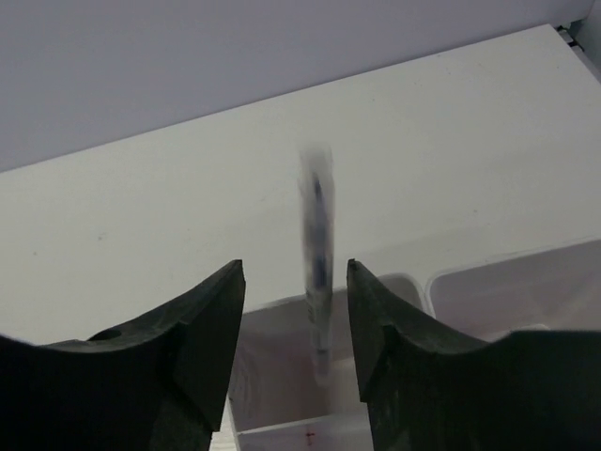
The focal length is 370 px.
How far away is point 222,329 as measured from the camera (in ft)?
0.368

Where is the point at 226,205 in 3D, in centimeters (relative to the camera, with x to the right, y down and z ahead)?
(-8.3, -1.8, 37.2)

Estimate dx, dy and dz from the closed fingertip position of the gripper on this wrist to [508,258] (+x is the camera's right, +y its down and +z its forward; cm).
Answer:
(8.9, -0.4, 0.2)

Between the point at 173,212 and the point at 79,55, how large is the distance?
0.602 feet

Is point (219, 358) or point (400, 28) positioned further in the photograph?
point (400, 28)

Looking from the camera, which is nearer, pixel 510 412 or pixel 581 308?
pixel 510 412

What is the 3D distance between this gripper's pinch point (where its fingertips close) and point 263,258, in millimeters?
186

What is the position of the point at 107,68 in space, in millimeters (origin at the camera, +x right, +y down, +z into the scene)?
(-212, -163, 383)

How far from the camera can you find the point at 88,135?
0.456m

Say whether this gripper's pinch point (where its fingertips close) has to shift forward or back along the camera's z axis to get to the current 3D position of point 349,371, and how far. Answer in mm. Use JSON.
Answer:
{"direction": "forward", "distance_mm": 117}

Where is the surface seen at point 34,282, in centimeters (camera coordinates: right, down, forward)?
(-28.6, 6.2, 38.0)

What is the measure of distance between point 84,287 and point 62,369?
14.69 inches

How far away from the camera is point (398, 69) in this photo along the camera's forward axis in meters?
0.413

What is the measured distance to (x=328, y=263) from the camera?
308 mm

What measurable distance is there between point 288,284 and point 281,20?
258mm

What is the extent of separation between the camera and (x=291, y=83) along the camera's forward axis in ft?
1.405

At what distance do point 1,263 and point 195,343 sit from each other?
1.464 ft

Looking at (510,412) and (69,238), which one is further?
(69,238)

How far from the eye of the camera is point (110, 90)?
407 millimetres

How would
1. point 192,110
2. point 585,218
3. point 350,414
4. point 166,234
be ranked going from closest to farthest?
point 350,414, point 585,218, point 166,234, point 192,110

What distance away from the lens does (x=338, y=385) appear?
26.3 centimetres

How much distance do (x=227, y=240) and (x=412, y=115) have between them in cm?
22.4

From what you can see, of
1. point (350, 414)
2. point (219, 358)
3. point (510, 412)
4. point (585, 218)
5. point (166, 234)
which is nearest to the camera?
point (510, 412)

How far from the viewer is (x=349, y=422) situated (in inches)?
9.62

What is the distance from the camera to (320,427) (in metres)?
0.245

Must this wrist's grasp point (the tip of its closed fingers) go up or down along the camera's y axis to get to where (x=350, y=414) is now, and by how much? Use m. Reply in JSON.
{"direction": "down", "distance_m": 0.111}

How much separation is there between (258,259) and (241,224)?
0.044 metres
